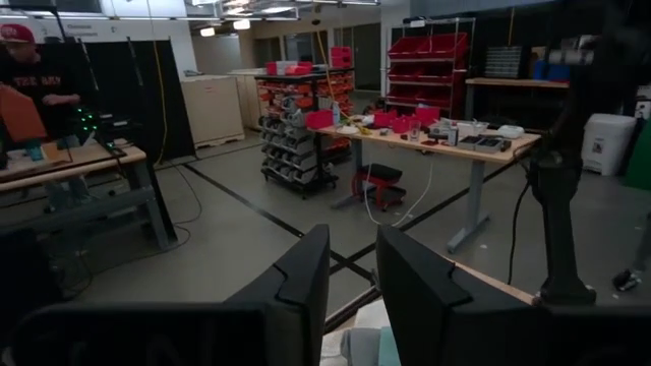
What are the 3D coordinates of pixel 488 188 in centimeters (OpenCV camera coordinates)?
(180.8, 2.9, 367.9)

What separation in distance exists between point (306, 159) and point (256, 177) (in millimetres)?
1016

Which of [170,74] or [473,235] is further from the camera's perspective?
[170,74]

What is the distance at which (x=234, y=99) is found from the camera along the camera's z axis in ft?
19.517

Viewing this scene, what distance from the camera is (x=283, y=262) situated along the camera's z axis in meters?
0.075

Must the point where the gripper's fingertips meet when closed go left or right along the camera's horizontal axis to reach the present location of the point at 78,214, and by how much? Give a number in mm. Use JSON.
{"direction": "left", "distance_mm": 1824}

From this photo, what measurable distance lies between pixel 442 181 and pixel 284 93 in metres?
2.118

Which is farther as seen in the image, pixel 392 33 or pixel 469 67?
pixel 392 33

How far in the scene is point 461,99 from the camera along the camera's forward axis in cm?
518.7

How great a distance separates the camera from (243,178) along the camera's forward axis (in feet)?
14.342

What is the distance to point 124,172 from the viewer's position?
2633 mm

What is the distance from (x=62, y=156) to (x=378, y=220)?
2.645 metres

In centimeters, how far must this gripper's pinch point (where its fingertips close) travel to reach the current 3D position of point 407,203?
343.0

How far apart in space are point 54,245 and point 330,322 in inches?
112.03

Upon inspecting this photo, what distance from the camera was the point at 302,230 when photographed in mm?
3043

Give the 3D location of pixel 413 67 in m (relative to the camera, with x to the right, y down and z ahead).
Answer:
(1.462, -2.018, 5.589)

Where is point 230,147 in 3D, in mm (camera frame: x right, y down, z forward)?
(-1717, -673, 5807)

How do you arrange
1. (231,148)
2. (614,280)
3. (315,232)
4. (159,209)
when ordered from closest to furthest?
1. (315,232)
2. (614,280)
3. (159,209)
4. (231,148)

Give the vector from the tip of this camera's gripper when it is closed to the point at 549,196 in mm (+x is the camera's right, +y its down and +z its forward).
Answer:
(451, 3, 568)

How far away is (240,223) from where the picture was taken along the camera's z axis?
322.2 centimetres

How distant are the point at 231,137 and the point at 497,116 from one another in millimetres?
4474

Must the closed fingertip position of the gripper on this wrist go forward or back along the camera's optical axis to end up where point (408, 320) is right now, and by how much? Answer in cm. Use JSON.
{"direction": "back", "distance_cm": 3.1}

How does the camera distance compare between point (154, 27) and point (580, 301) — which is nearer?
point (580, 301)

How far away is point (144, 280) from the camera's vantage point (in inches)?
96.02

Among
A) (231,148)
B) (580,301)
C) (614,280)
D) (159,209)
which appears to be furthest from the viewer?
(231,148)

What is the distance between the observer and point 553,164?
680mm

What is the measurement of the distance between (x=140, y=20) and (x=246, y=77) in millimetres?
1882
